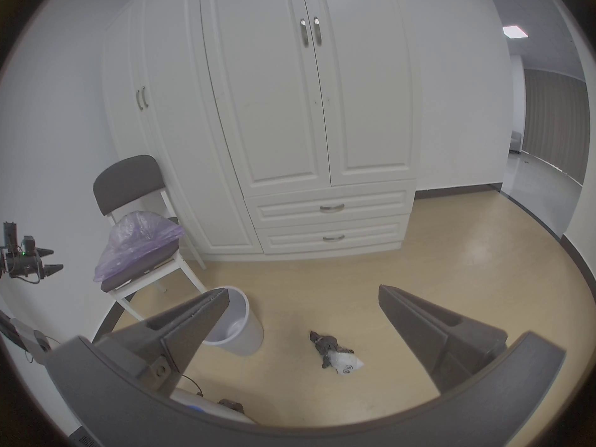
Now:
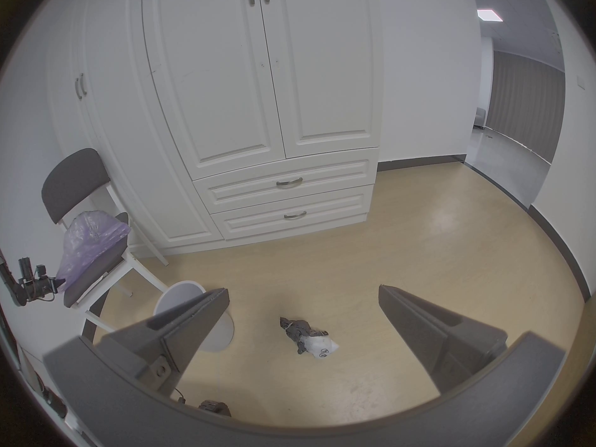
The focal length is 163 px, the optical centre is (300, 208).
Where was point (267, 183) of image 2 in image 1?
[311, 207]
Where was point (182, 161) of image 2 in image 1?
[237, 180]
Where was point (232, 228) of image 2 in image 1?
[274, 243]
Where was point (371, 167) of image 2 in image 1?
[409, 197]
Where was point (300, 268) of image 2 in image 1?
[333, 288]
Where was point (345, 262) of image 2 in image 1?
[377, 287]
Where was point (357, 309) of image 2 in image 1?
[384, 333]
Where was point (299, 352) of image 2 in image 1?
[324, 366]
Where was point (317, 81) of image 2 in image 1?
[362, 118]
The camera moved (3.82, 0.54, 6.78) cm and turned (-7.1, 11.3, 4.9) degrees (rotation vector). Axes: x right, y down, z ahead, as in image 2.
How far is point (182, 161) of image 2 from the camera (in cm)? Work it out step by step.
Match in image 1: (237, 180)
Lens distortion: too large to triangulate
Estimated depth ≈ 53.8 cm
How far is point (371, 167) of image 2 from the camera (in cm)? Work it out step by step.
Match in image 1: (409, 197)
Lens distortion: too large to triangulate
Estimated depth ≈ 68.4 cm
